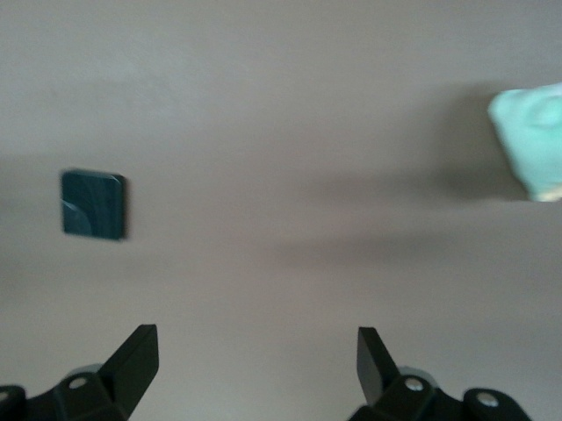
Prompt: How far vertically does the green plush dinosaur sit from the gripper's forward line, in the gripper's own frame? Round it. Say it as you would aloud.
Response: thirteen centimetres up

Prompt: Tell me whether the jaws would still fall short of the green plush dinosaur once pushed 10 centimetres along their axis. Yes or no?
Response: yes

Prompt: How much lateral travel brings the tool tip in line with the green plush dinosaur? Round it. Say it as you would aloud.
Response: twenty-five centimetres to the right

